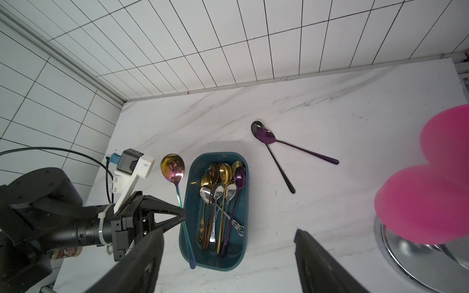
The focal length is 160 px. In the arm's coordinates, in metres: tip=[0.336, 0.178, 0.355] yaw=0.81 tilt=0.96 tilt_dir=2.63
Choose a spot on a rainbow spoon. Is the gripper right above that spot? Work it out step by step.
Rainbow spoon: at (173, 167)
Where the gripper would land: (276, 235)
Error right in the picture ≈ -0.158 m
Error up in the picture ≈ 0.104 m
Picture right, in the arm's axes = (cos(yaw), sin(yaw)) = (cos(0.81), sin(0.81)) = (0.689, 0.724)
Picture up, in the arm's axes = (-sin(yaw), cos(yaw)) = (-0.724, 0.689)
Move = error right × picture right + error up × picture up = -0.158 × (0.689, 0.724) + 0.104 × (-0.724, 0.689) = (-0.184, -0.043) m
New position = tip + move = (0.336, 0.178) + (-0.184, -0.043) = (0.152, 0.135) m
Length of the move = √((-0.184)² + (-0.043)²) = 0.189 m
Lined up (within 0.02 m)? 0.189 ≥ 0.02, so no
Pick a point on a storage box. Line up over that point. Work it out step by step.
Storage box: at (218, 263)
Where the gripper would land: (276, 235)
Error right in the picture ≈ -0.131 m
Error up in the picture ≈ -0.054 m
Picture right, in the arm's axes = (cos(yaw), sin(yaw)) = (cos(0.81), sin(0.81)) = (0.689, 0.724)
Picture up, in the arm's axes = (-sin(yaw), cos(yaw)) = (-0.724, 0.689)
Move = error right × picture right + error up × picture up = -0.131 × (0.689, 0.724) + (-0.054) × (-0.724, 0.689) = (-0.051, -0.132) m
New position = tip + move = (0.336, 0.178) + (-0.051, -0.132) = (0.285, 0.046) m
Length of the move = √((-0.051)² + (-0.132)²) = 0.142 m
Already lined up (within 0.02 m)? 0.142 ≥ 0.02, so no
